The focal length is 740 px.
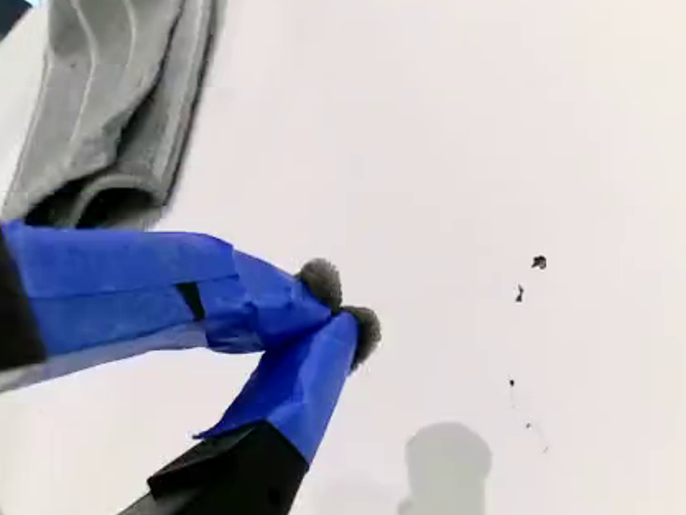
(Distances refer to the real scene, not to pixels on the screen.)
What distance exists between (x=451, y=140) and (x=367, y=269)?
0.142 ft

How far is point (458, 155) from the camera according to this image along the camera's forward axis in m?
0.202

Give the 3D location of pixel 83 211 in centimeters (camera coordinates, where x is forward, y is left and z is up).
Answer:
(32.6, 11.0, 2.0)

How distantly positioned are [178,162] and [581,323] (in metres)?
0.204

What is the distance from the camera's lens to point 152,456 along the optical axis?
0.229m

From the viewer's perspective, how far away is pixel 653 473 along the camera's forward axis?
132 millimetres

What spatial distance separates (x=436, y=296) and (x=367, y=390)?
29 mm

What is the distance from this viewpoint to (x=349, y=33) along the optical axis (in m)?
0.271

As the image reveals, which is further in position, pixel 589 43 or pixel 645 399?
pixel 589 43

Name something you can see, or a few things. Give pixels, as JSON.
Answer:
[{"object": "towel", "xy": [115, 48]}]

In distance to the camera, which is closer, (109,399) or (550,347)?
(550,347)

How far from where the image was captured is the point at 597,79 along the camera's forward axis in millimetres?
180

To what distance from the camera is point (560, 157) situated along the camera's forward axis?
178 millimetres

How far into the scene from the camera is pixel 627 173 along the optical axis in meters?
0.163

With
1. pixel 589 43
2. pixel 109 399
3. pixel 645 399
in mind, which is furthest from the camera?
pixel 109 399

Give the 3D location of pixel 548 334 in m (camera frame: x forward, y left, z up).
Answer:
(0.158, -0.045, -0.017)

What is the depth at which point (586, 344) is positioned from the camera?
15.1cm
